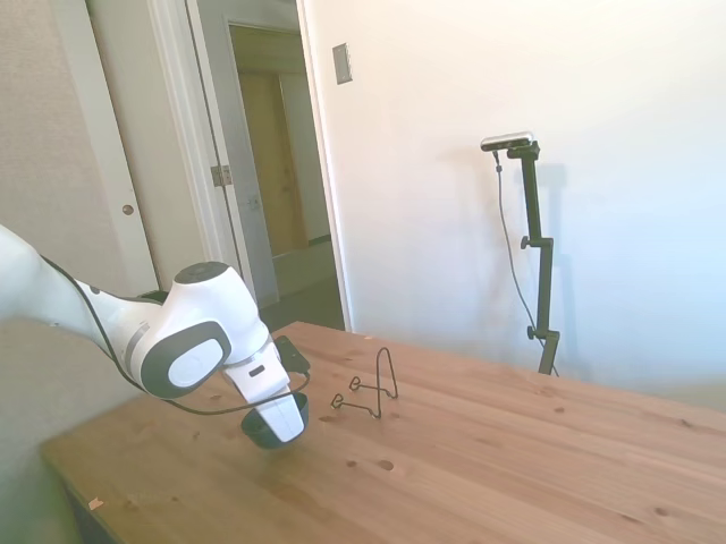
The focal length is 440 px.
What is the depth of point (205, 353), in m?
0.547
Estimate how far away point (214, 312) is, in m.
0.565
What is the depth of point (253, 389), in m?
0.590
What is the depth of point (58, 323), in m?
0.536
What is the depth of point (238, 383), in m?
0.600
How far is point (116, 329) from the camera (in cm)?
58.3
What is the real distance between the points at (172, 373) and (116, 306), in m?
0.141
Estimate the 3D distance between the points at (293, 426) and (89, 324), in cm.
29.7
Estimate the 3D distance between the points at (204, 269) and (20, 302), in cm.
19.7
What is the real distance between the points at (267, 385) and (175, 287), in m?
0.175
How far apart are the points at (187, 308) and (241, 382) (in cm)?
12.7
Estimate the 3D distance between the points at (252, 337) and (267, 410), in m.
0.101
